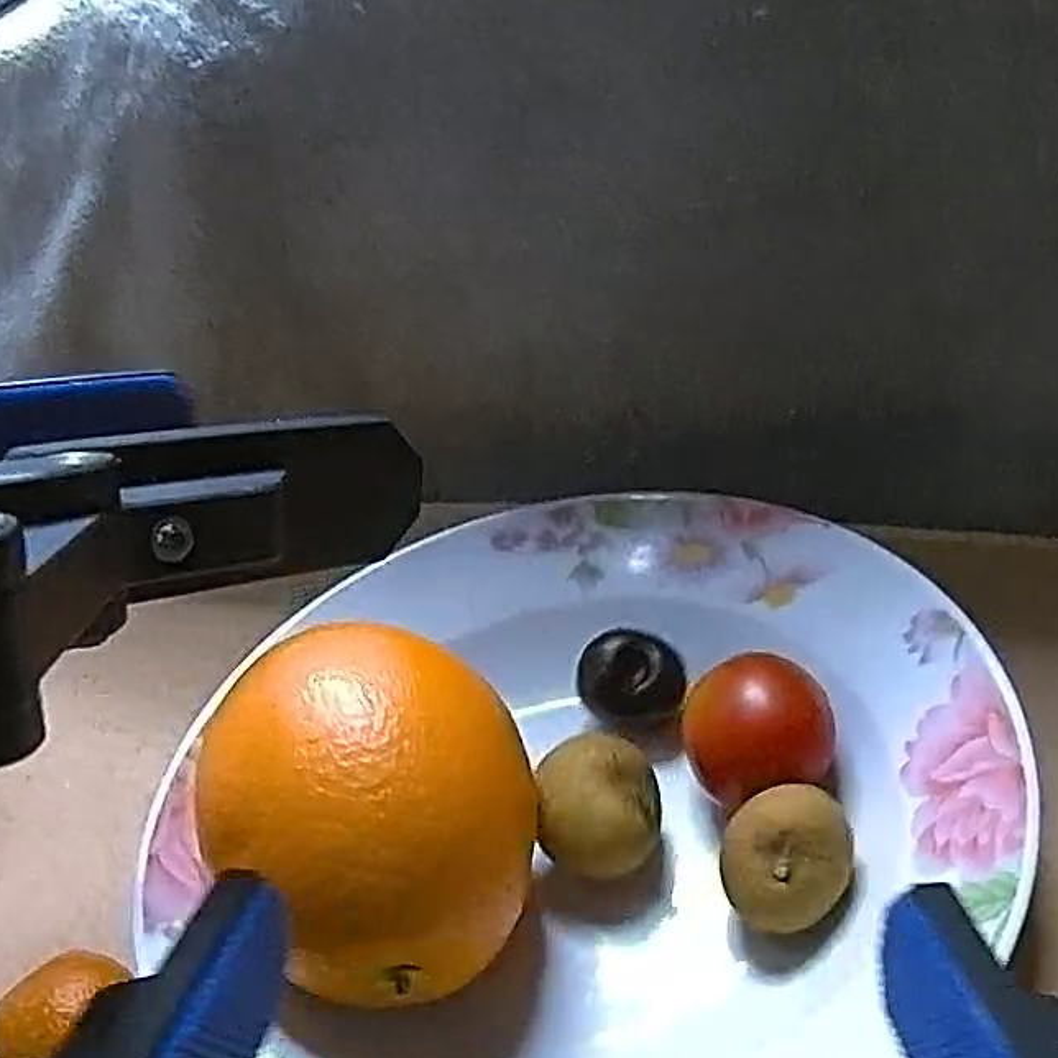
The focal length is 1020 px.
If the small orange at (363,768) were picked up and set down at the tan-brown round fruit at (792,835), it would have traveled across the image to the right.
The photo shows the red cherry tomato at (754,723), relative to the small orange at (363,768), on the right.
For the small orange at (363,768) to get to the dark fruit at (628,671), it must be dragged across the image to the right.
